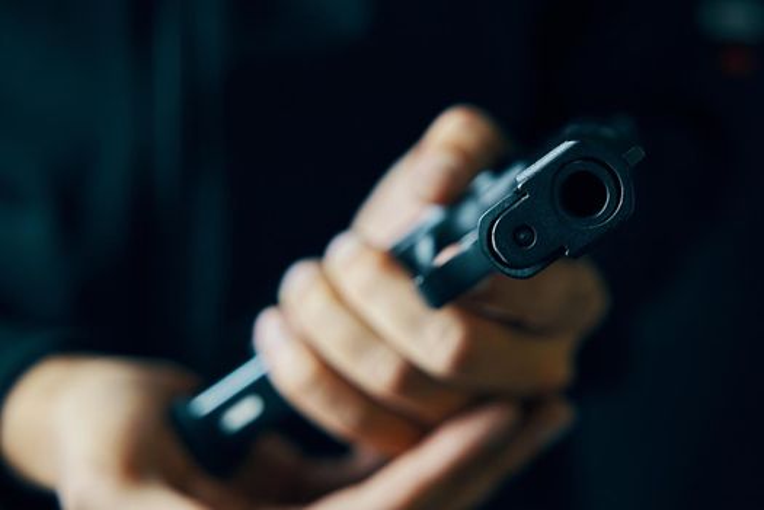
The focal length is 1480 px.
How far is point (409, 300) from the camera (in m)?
0.44
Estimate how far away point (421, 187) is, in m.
0.47
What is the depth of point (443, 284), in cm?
37.9
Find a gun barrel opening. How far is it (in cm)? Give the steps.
Location: (584, 194)
Edge pixels: (559, 188), (607, 201)
Size in the image = √((607 - 559)² + (201 - 188)²) = 50 px
Physical size ≈ 1.1 cm
Depth = focal length × physical size / size in the image = 1480 × 1.1 / 50 = 32.6 cm
